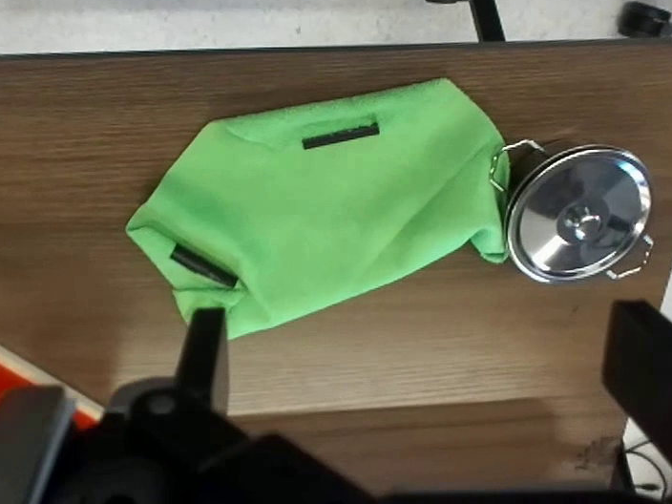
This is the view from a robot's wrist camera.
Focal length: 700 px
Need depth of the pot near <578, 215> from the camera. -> Around 448 millimeters.
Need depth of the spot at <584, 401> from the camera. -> Around 583 millimeters.
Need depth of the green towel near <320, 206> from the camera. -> Around 463 millimeters.
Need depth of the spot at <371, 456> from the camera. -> Around 588 millimeters.
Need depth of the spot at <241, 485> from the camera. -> Around 87 millimeters.
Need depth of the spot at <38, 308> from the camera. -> Around 491 millimeters.
